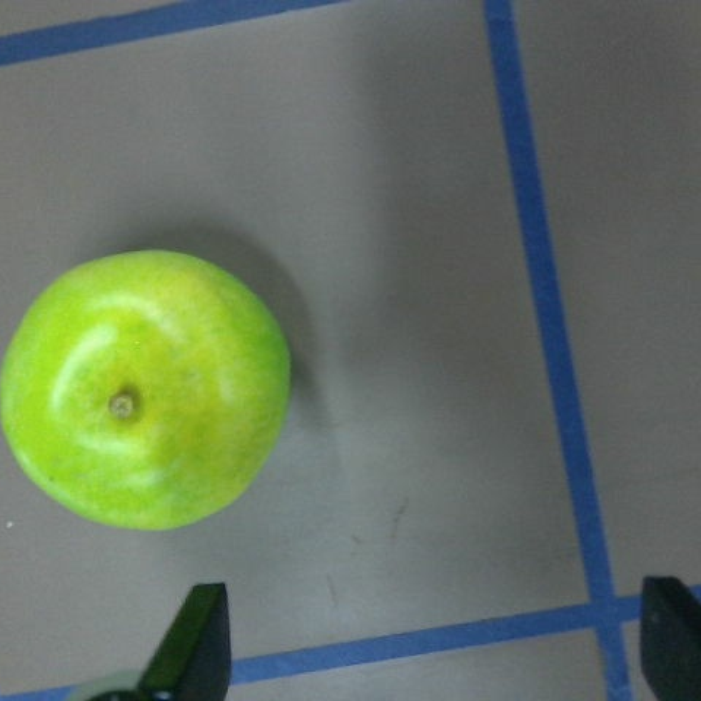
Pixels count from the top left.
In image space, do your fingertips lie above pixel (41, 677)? Yes.
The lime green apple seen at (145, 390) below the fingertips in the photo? No.
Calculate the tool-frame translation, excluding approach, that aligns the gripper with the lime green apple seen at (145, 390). It's 7.8 cm to the left and 4.3 cm up.
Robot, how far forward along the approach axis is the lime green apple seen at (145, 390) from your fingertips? 3.3 cm or so.
